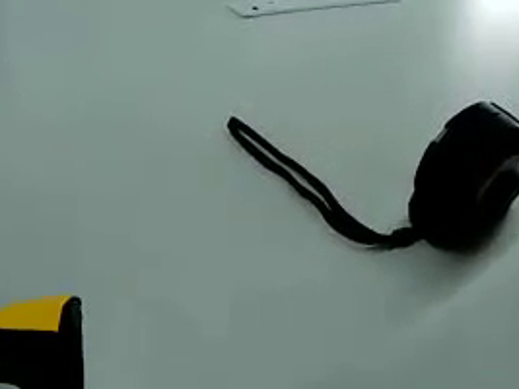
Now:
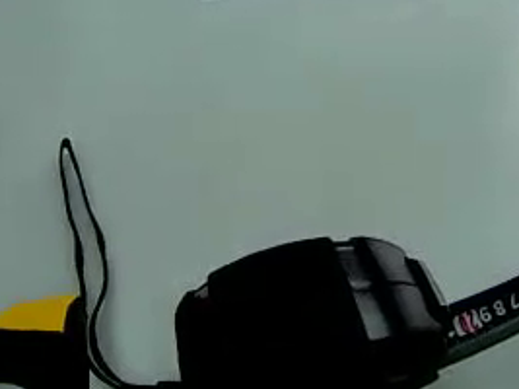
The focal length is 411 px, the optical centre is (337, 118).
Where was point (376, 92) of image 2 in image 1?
[408, 70]
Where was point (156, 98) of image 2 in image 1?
[271, 87]
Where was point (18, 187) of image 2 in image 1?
[204, 157]
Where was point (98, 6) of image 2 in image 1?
[159, 30]
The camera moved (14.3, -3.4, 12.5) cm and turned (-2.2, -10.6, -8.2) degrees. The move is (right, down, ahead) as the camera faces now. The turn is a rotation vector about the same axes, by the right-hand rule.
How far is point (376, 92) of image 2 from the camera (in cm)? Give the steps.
Match in image 1: (408, 70)
Lens distortion: small
Without the rotation = (408, 70) rotated by (2.2, 10.6, 8.2) degrees = (498, 68)
Shift in x = 498 - 376 = 122 px
Pixels from centre = 498 - 337 = 161 px
Depth = (focal length * move right - pixels from centre * move ahead) / shift = (411 * 14.3 - 161 * 12.5) / 122 = (5877.3 - 2012.5) / 122 = 3864.8 / 122 = 31.7 cm
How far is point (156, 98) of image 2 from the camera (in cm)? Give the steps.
Match in image 1: (271, 87)
Lens distortion: too large to triangulate
Estimated depth ~ 27.3 cm
